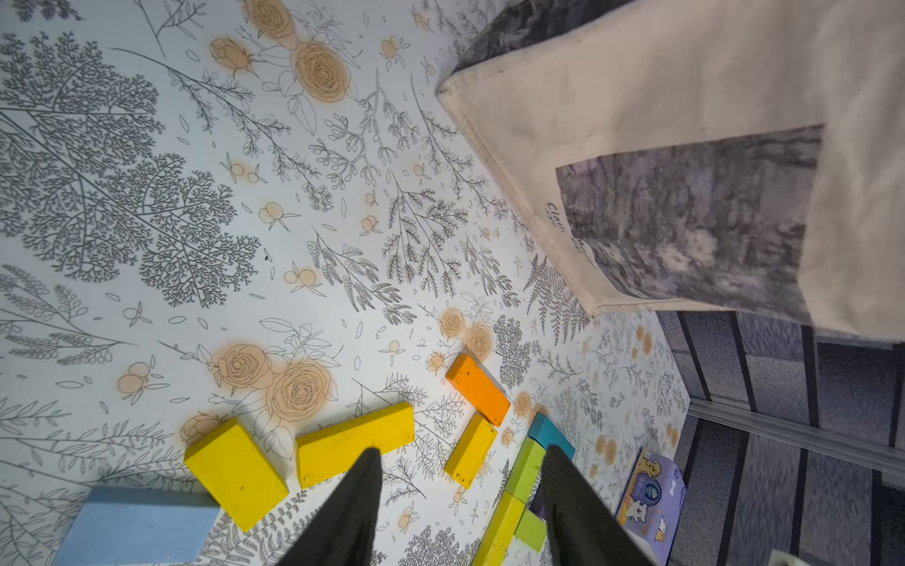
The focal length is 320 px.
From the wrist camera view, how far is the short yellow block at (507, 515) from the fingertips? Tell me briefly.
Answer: Around 326 mm, I'd say.
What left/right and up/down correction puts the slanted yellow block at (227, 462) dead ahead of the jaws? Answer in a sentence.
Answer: I'd say 140 mm left and 92 mm down.
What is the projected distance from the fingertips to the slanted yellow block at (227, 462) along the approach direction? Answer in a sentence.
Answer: The slanted yellow block at (227, 462) is 64 mm ahead.
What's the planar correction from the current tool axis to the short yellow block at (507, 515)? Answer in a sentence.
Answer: The in-plane displacement from the gripper axis to the short yellow block at (507, 515) amounts to 56 mm right and 288 mm down.
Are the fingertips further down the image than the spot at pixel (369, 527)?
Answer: No.
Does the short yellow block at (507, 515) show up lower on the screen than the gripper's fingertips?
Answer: Yes.
